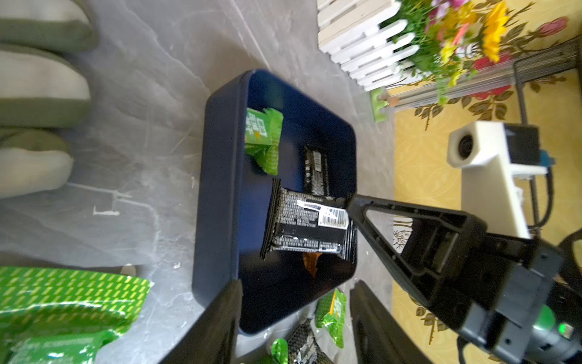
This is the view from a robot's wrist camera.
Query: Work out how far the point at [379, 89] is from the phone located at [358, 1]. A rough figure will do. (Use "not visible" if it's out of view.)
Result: not visible
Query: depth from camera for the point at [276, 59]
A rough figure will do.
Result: 26 centimetres
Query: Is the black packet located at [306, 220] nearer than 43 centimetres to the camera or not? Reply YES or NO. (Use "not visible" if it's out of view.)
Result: YES
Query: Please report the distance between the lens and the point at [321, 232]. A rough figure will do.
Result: 18 centimetres
